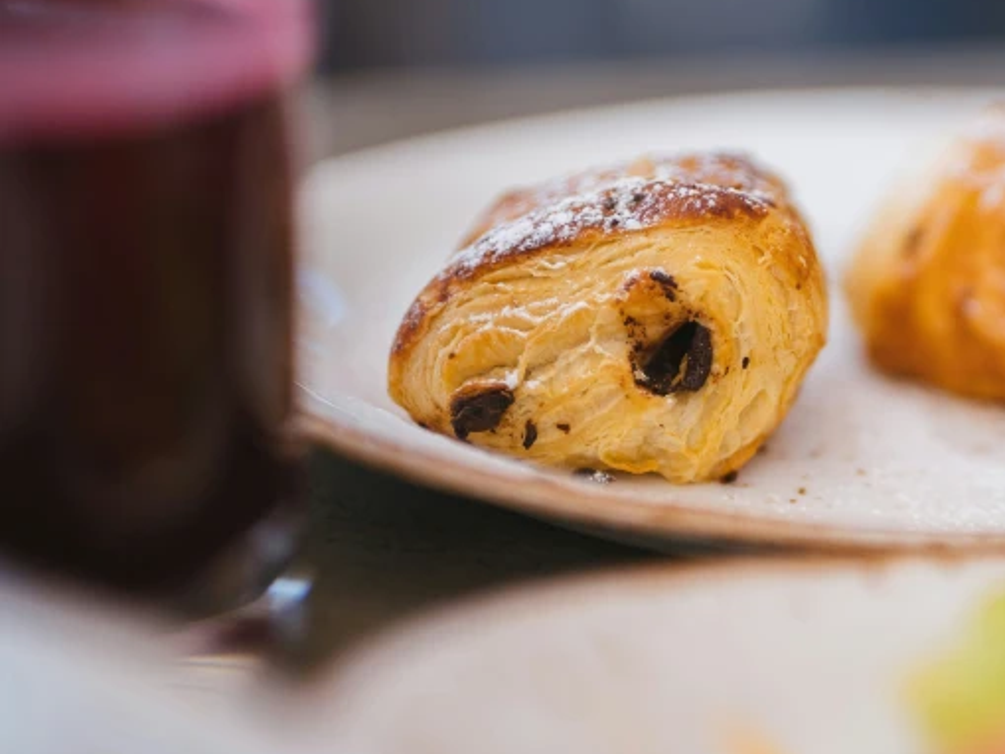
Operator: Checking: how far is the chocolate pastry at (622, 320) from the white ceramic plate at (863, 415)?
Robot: That's roughly 2.1 inches.
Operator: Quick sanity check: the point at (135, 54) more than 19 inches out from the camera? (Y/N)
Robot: N
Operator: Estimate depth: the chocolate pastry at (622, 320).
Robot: Looks like 13.4 inches.
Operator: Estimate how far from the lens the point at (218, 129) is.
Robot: 10.8 inches.
